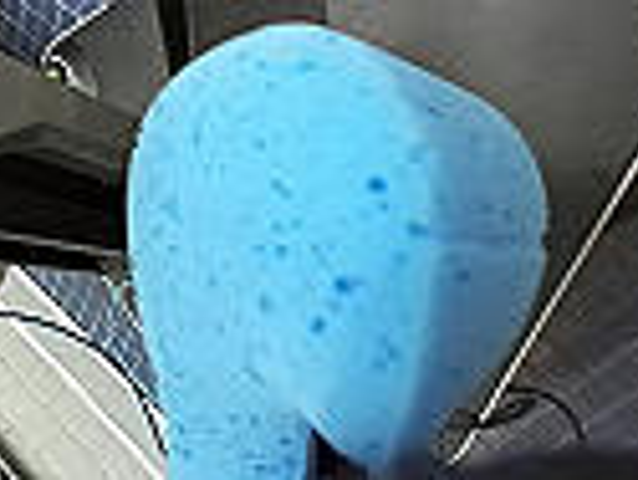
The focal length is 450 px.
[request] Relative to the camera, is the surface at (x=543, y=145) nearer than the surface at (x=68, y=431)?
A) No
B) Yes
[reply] B
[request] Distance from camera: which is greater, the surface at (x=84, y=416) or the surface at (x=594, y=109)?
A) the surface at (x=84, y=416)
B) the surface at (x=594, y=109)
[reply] A
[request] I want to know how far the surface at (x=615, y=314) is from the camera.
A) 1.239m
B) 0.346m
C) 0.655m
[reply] C
